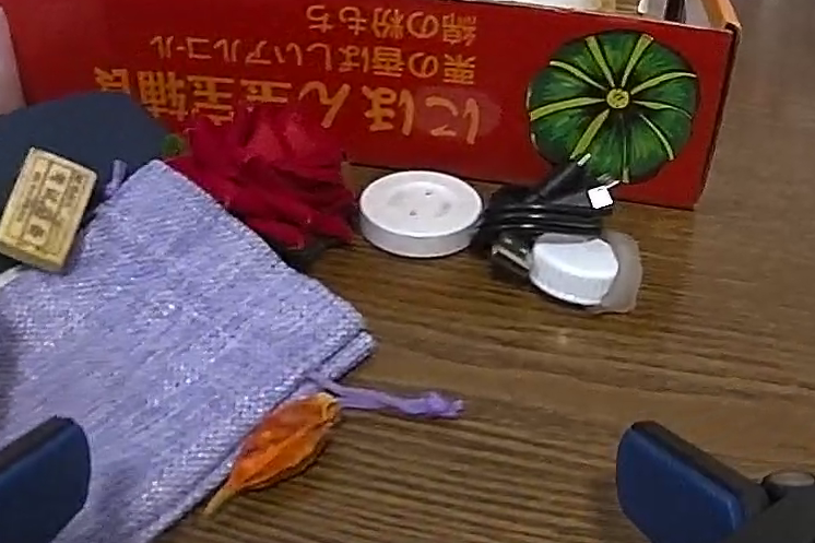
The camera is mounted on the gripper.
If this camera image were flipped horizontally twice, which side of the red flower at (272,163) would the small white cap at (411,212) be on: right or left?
right
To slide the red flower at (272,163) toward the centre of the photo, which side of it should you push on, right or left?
left
